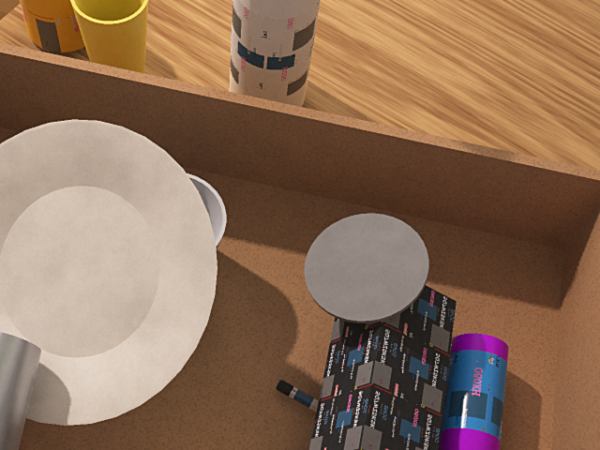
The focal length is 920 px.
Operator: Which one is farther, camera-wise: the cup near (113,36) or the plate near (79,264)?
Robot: The cup.
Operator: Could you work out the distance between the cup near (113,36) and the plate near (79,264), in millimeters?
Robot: 226mm.
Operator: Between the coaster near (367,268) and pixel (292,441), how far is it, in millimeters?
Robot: 154mm.
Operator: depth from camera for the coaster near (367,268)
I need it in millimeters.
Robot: 727mm.
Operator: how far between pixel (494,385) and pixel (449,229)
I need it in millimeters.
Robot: 174mm.
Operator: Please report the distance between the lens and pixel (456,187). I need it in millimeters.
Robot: 809mm.
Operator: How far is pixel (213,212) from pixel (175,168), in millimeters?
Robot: 98mm.
